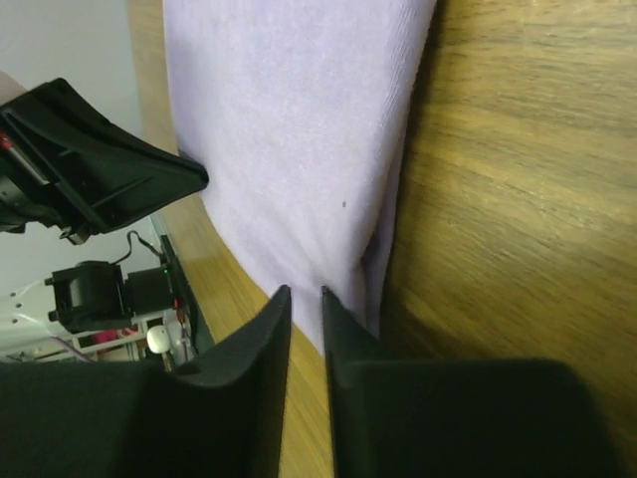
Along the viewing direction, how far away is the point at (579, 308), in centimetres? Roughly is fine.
7 centimetres

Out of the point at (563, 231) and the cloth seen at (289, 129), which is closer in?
the point at (563, 231)

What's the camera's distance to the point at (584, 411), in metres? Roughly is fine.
0.03 metres

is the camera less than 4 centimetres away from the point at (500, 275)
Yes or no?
no

